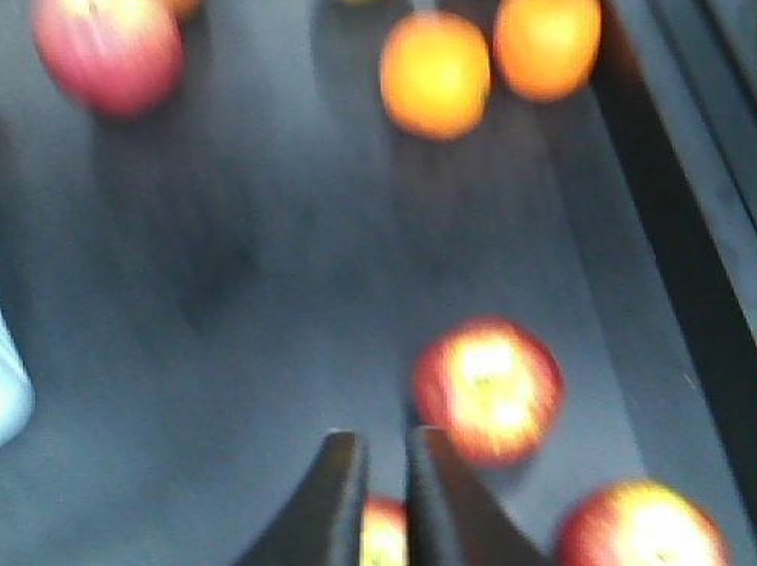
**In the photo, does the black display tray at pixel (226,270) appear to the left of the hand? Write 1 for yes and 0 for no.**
1

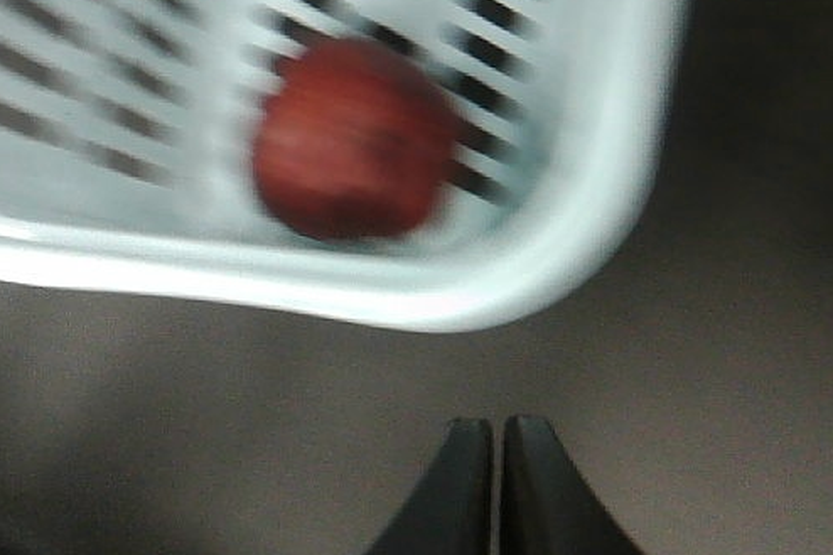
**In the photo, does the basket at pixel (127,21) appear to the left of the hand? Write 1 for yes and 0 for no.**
1

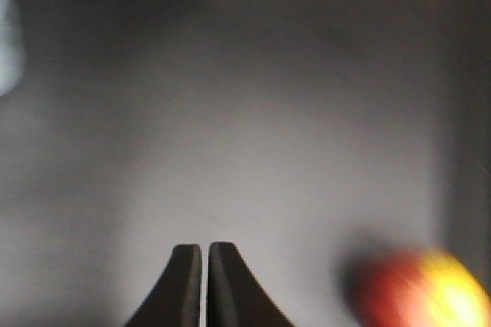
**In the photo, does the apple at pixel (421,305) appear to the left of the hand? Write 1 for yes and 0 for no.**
0

